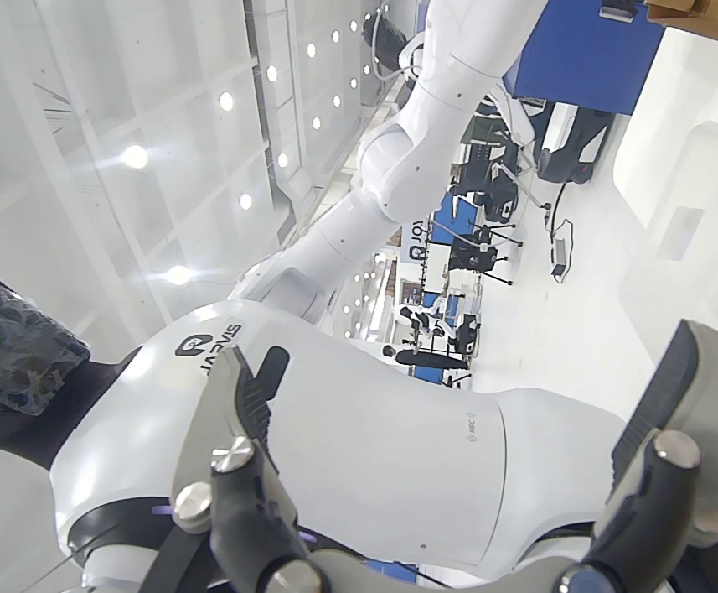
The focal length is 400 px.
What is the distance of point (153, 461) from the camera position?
36.6cm

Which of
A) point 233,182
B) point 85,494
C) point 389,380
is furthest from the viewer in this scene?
point 233,182

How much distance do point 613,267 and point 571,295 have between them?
0.453 m

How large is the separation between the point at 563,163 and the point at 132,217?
3.685 metres

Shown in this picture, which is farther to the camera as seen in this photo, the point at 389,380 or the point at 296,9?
the point at 296,9

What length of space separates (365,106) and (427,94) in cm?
687.2

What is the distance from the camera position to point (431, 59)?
469 millimetres

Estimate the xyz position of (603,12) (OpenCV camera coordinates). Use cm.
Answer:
(67.2, -79.0, 101.2)

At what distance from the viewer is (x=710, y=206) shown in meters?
0.352

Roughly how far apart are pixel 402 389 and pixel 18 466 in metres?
3.615

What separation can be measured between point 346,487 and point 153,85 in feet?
14.769

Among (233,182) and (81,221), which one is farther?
(233,182)

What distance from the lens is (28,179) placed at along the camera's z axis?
10.311ft

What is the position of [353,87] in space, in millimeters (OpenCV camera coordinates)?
(10, -3343, 6661)

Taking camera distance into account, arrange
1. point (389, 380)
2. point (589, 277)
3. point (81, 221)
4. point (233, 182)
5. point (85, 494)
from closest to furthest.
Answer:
point (85, 494)
point (389, 380)
point (589, 277)
point (81, 221)
point (233, 182)

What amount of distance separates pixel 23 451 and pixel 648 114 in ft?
3.032

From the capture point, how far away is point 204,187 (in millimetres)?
4691

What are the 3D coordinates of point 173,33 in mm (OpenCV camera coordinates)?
(-1675, -2418, 4037)

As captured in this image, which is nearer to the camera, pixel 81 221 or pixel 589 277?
pixel 589 277

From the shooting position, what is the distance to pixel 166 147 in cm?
418.9

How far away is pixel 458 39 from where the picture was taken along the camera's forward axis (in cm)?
44.0

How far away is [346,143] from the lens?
6.735 m

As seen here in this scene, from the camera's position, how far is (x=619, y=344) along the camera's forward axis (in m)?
1.630
